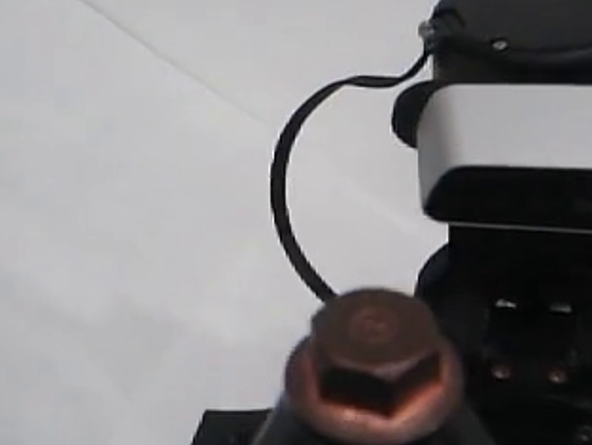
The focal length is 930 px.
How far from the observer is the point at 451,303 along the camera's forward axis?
0.733 feet

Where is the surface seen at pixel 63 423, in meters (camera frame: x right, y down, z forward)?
(-0.109, 0.094, 0.453)

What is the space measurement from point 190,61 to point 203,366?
33.9 centimetres

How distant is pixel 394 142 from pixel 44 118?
281 mm

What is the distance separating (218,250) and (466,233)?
41.5cm

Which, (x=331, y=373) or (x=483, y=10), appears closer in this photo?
(x=331, y=373)

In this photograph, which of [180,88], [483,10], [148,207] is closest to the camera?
[483,10]

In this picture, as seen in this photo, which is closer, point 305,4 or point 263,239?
point 263,239

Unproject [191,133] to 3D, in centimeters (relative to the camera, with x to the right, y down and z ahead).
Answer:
(-8.1, -7.0, 73.3)

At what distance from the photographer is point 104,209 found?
1.964ft

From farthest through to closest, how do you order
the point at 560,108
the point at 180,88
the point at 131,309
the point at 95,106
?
the point at 180,88 → the point at 95,106 → the point at 131,309 → the point at 560,108

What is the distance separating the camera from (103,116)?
68.4 cm

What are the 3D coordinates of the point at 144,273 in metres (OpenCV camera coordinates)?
(-0.090, 0.031, 0.570)

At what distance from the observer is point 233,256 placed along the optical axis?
631mm

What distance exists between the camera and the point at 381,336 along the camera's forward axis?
9.6 cm

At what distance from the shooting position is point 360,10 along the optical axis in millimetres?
727

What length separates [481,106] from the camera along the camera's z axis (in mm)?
192

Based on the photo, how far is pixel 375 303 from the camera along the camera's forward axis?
10.0 centimetres

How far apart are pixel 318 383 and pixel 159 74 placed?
70.8cm

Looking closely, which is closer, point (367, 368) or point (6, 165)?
point (367, 368)

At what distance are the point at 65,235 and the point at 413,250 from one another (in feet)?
1.04

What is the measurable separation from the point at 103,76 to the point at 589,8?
538mm

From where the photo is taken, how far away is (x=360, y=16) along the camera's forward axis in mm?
729
